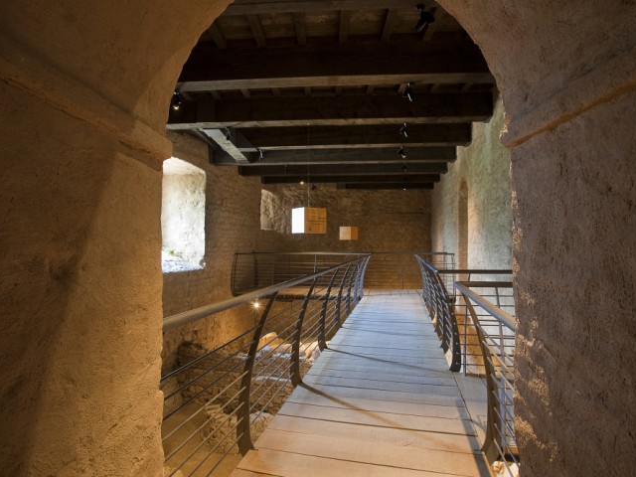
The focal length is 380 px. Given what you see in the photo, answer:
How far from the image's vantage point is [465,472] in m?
1.76

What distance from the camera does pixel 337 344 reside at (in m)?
3.99

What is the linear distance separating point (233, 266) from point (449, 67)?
6.22 meters

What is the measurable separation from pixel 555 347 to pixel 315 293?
6.70 m

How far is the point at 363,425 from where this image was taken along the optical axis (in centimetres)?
221

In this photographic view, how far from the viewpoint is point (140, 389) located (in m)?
1.23

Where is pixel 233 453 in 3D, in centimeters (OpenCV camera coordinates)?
(-110, 278, 491)

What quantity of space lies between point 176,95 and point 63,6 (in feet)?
11.6

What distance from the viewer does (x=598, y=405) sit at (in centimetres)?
86

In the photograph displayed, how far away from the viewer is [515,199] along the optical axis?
1267 millimetres

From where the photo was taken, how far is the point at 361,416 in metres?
2.32

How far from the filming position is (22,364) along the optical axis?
80 centimetres

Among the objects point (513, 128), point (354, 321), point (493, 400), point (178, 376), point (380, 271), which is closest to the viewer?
point (513, 128)

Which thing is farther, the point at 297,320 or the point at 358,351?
the point at 358,351

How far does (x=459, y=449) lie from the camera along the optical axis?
195cm

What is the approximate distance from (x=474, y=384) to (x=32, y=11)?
123 inches

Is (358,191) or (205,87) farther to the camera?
(358,191)

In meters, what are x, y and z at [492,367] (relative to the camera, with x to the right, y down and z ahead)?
(0.80, 0.59, 1.78)

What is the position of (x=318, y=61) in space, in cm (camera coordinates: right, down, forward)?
(0, -165, 355)

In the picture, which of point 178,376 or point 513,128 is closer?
point 513,128

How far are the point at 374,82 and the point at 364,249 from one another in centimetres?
800

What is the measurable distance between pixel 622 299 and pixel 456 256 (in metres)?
6.46

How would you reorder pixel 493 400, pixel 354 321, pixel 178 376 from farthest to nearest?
pixel 178 376
pixel 354 321
pixel 493 400
